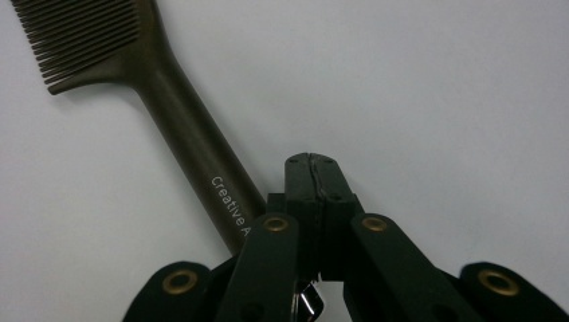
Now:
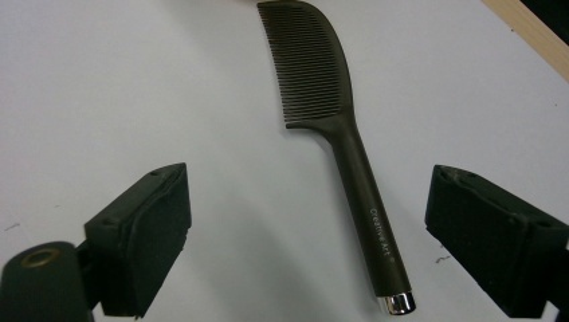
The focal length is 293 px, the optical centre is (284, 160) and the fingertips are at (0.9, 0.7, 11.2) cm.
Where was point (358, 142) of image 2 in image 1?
[175, 76]
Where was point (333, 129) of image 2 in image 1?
[129, 70]
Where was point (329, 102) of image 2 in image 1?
[118, 30]
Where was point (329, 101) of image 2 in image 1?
[118, 28]
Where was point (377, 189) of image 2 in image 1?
[225, 142]
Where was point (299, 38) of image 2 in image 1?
out of view
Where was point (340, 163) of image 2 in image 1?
[156, 117]
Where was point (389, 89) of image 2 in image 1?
out of view
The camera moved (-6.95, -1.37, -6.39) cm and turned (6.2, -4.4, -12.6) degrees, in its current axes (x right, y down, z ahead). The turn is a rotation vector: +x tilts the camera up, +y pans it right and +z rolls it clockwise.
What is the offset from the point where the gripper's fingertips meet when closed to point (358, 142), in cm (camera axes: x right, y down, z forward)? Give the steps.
Match in image 1: (175, 76)
Lens distortion: small
With the camera's turn undone = (175, 76) rotated by (-6.2, 4.4, 12.6) degrees = (219, 93)
Disparity in x = 219 - 358 = -139 px
Pixels from centre = 219 - 284 = -65 px
Depth = (focal length · move right - pixels from centre · move ahead) / disparity = (293 · (-6.95) - (-65) · (-6.39)) / (-139) = (-2036.35 - 415.35) / (-139) = -2451.7 / (-139) = 17.6 cm
Right of the camera = (x - centre x) · depth / focal length = (358 - 284) · 17.6 / 293 = 4.4 cm
Down from the camera = (y - centre y) · depth / focal length = (142 - 160) · 17.6 / 293 = -1.1 cm
Offset = (right, down, depth) - fingertips = (4.4, -1.1, 17.6) - (0.9, 0.7, 11.2) = (3.5, -1.8, 6.4) cm
Between the fingers? no
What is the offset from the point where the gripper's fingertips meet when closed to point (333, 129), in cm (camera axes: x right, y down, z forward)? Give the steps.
Match in image 1: (129, 70)
Lens distortion: small
With the camera's turn undone = (129, 70) rotated by (-6.2, 4.4, 12.6) degrees = (179, 79)
Disparity in x = 179 - 333 = -154 px
Pixels from centre = 179 - 284 = -105 px
Depth = (focal length · move right - pixels from centre · move ahead) / disparity = (293 · (-6.95) - (-105) · (-6.39)) / (-154) = (-2036.35 - 670.95) / (-154) = -2707.3 / (-154) = 17.6 cm
Right of the camera = (x - centre x) · depth / focal length = (333 - 284) · 17.6 / 293 = 2.9 cm
Down from the camera = (y - centre y) · depth / focal length = (129 - 160) · 17.6 / 293 = -1.9 cm
Offset = (right, down, depth) - fingertips = (2.9, -1.9, 17.6) - (0.9, 0.7, 11.2) = (2.0, -2.6, 6.4) cm
Between the fingers? no
